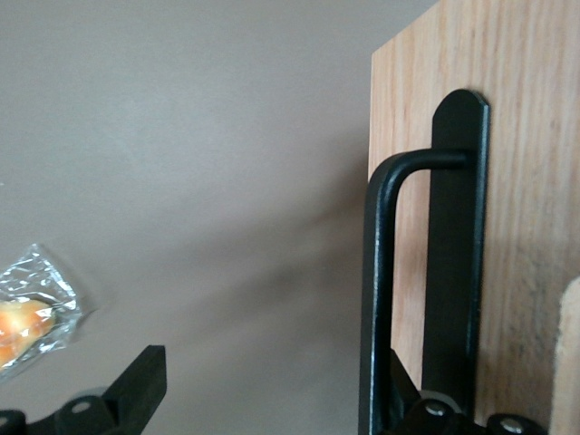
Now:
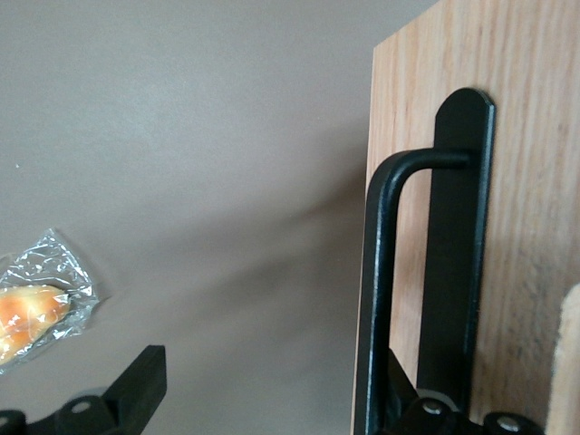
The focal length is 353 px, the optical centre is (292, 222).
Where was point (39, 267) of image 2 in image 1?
[23, 282]
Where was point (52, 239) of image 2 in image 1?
[35, 254]
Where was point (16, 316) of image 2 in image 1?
[0, 331]
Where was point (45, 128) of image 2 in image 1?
[27, 146]
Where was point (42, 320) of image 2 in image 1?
[25, 334]
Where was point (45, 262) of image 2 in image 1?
[29, 277]
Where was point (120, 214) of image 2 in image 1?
[103, 228]
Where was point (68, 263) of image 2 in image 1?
[52, 277]
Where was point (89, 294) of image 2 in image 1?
[72, 307]
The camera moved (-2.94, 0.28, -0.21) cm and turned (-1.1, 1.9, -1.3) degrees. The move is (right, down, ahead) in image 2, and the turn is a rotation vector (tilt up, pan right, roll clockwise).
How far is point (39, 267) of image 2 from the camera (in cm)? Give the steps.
Same point in image 1: (23, 282)
Lens distortion: small
Corrected for the turn = (23, 282) rotated by (1.1, -1.9, 1.3) degrees = (4, 270)
Shift in x = 4 - 39 = -35 px
Pixels from centre = 4 - 292 = -288 px
Depth = (focal length · move right - pixels from centre · move ahead) / shift = (353 · (-2.94) - (-288) · (-0.21)) / (-35) = (-1037.82 - 60.48) / (-35) = -1098.3 / (-35) = 31.4 cm
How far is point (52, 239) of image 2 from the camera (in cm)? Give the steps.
Same point in image 1: (35, 254)
Lens distortion: small
Corrected for the turn = (35, 254) rotated by (1.1, -1.9, 1.3) degrees = (16, 242)
Shift in x = 16 - 52 = -36 px
Pixels from centre = 16 - 292 = -276 px
Depth = (focal length · move right - pixels from centre · move ahead) / shift = (353 · (-2.94) - (-276) · (-0.21)) / (-36) = (-1037.82 - 57.96) / (-36) = -1095.78 / (-36) = 30.4 cm
